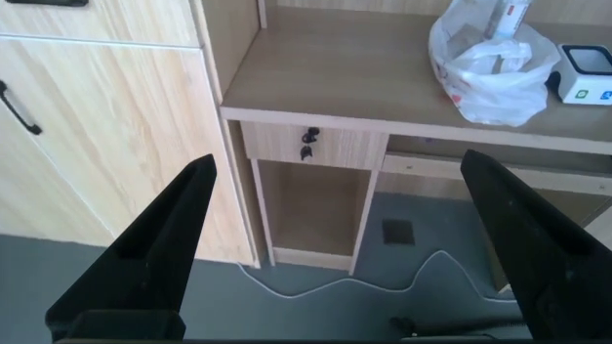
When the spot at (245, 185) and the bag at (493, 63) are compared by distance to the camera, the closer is the bag at (493, 63).
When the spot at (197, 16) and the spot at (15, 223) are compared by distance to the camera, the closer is the spot at (197, 16).
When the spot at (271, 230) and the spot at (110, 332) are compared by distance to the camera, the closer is the spot at (110, 332).
